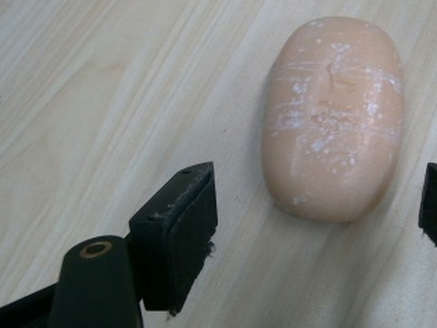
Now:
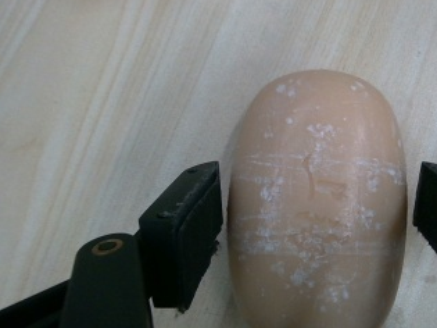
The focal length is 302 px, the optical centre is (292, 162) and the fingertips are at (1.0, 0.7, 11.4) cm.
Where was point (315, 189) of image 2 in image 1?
[334, 85]
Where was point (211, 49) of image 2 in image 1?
[260, 9]
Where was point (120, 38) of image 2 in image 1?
out of view
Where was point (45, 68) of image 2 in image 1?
[134, 15]
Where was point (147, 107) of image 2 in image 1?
[207, 46]
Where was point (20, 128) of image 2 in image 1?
[110, 55]
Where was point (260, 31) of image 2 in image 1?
out of view
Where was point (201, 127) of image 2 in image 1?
[247, 63]
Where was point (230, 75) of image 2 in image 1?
[273, 28]
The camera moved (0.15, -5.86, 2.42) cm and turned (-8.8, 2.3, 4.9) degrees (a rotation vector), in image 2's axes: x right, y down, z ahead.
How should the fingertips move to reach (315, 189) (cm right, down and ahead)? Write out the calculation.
In image 1: (334, 85)
Lens distortion: small
Without the rotation = (334, 85) rotated by (8.8, -2.3, -4.9) degrees = (315, 31)
Parallax in y = 31 - 189 = -158 px
Pixels from centre = 31 - 162 = -131 px
Depth = (focal length * move down - pixels from centre * move ahead) / parallax = (302 * (-5.86) - (-131) * 2.42) / (-158) = (-1769.72 - (-317.02)) / (-158) = -1452.7 / (-158) = 9.2 cm
Right of the camera = (x - centre x) * depth / focal length = (315 - 292) * 9.2 / 302 = 0.7 cm
Down from the camera = (y - centre y) * depth / focal length = (189 - 162) * 9.2 / 302 = 0.8 cm
From the fingertips = (right, down, depth) - fingertips = (0.7, 0.8, 9.2) - (1.0, 0.7, 11.4) = (-0.3, 0.1, -2.2) cm
Between the fingers? yes
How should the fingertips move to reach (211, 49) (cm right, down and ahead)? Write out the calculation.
In image 1: (260, 9)
Lens distortion: small
Without the rotation = (260, 9) rotated by (8.8, -2.3, -4.9) degrees = (227, -52)
Parallax in y = -52 - 49 = -101 px
Pixels from centre = -52 - 162 = -214 px
Depth = (focal length * move down - pixels from centre * move ahead) / parallax = (302 * (-5.86) - (-214) * 2.42) / (-101) = (-1769.72 - (-517.88)) / (-101) = -1251.84 / (-101) = 12.4 cm
Right of the camera = (x - centre x) * depth / focal length = (211 - 292) * 12.4 / 302 = -3.3 cm
Down from the camera = (y - centre y) * depth / focal length = (49 - 162) * 12.4 / 302 = -4.6 cm
From the fingertips = (right, down, depth) - fingertips = (-3.3, -4.6, 12.4) - (1.0, 0.7, 11.4) = (-4.3, -5.3, 1.0) cm
Between the fingers? no
